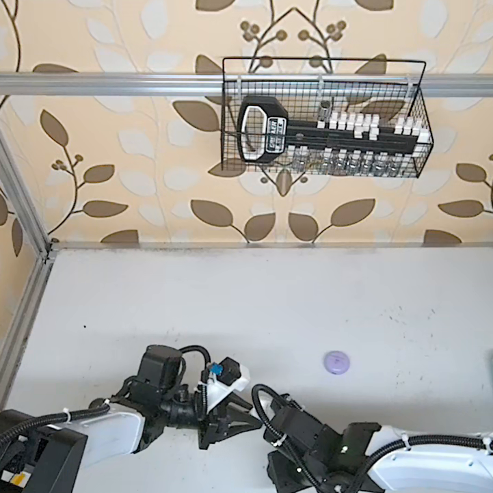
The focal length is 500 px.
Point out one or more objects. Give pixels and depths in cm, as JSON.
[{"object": "purple earbud charging case", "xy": [336, 362], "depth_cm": 100.3}]
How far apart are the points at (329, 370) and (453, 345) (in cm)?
27.8
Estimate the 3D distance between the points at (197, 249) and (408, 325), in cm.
52.3
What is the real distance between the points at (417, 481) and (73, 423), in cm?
37.9
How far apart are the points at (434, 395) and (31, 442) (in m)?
0.746
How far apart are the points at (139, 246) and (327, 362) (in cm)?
55.9
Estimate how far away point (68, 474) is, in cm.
48.0
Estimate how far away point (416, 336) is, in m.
1.061
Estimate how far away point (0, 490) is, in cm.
47.1
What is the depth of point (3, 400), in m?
1.002
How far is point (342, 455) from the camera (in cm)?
63.6
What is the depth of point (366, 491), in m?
0.610
